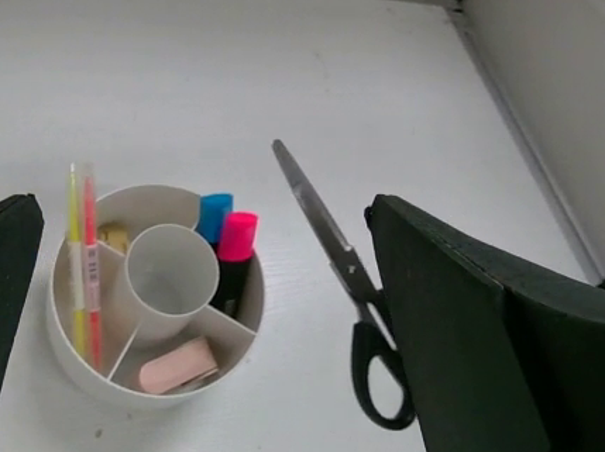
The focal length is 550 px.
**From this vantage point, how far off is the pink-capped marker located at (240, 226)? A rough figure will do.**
386 mm.

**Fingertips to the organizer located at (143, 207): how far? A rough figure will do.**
280 mm.

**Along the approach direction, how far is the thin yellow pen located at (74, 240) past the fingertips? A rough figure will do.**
98 mm.

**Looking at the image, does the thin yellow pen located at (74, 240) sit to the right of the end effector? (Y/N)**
N.

